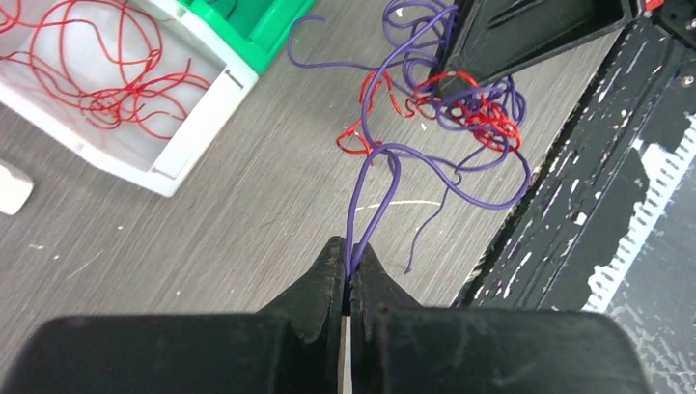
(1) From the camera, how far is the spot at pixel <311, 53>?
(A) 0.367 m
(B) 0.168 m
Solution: A
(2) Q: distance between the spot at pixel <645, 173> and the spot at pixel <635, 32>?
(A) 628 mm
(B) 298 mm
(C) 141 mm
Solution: C
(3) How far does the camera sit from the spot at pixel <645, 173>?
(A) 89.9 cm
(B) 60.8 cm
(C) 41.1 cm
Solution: C
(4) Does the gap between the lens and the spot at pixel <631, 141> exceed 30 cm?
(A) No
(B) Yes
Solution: B
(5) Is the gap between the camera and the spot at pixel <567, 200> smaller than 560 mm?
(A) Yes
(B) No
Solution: A
